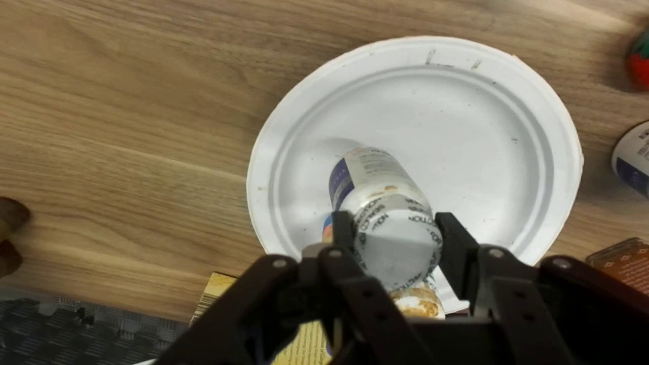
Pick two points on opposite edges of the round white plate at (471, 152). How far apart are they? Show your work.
True size ≈ 20.2 cm
Edges: (254, 144), (582, 152)
Apparent size = sqrt((582 - 254)^2 + (152 - 144)^2) = 328 px
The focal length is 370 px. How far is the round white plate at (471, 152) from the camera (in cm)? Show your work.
Distance from the camera = focal length * true size / apparent size = 370 * 20.2 / 328 = 22.8 cm
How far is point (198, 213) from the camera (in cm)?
28.9
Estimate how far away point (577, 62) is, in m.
0.222
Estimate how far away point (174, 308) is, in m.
0.342
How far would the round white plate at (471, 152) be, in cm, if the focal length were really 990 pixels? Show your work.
Distance from the camera = focal length * true size / apparent size = 990 * 20.2 / 328 = 61.0 cm
